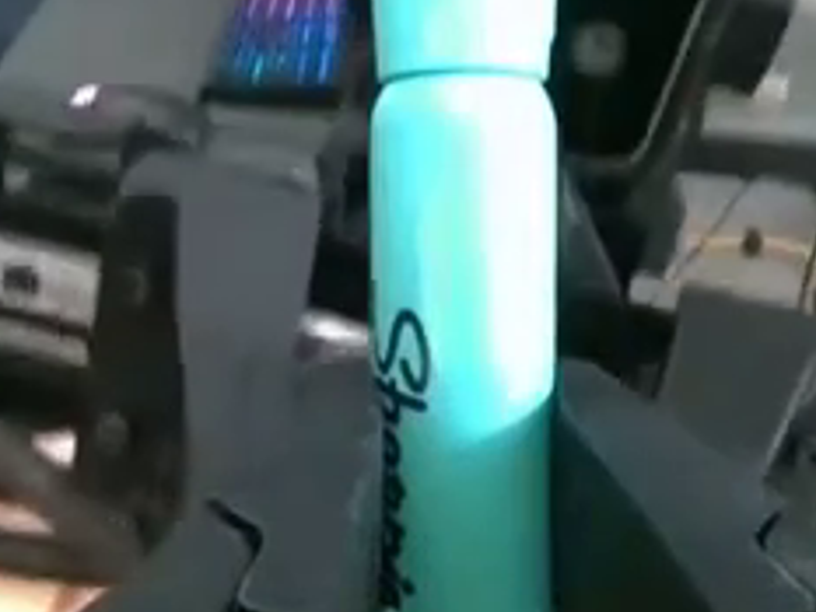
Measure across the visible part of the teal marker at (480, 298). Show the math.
Physical size ≈ 1.5 cm
Edges: (374, 299), (556, 298)
Size in pixels = √((556 − 374)² + (299 − 298)²) = 182 px
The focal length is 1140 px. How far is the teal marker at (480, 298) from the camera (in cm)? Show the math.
Depth = focal length × physical size ÷ size in pixels = 1140 × 1.5 ÷ 182 = 9.4 cm
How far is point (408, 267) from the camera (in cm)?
9.5
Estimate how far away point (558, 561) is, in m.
0.092
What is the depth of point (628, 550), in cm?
7.5
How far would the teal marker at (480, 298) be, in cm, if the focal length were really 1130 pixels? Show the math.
Depth = focal length × physical size ÷ size in pixels = 1130 × 1.5 ÷ 182 = 9.3 cm
